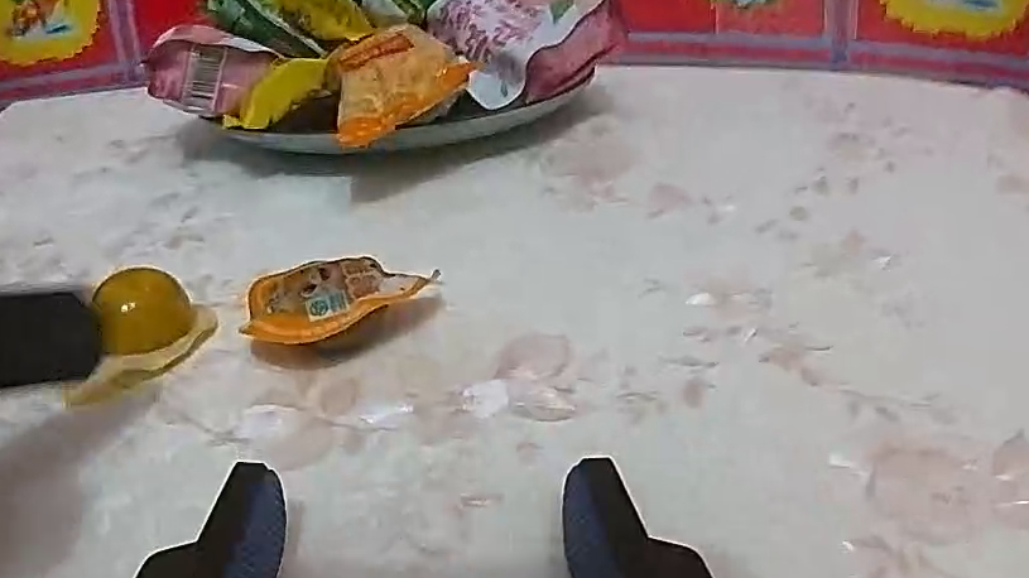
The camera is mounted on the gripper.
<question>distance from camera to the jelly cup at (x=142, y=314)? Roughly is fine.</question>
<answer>7 in</answer>
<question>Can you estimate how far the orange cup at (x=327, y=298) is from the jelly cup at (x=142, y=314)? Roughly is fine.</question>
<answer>2 in</answer>
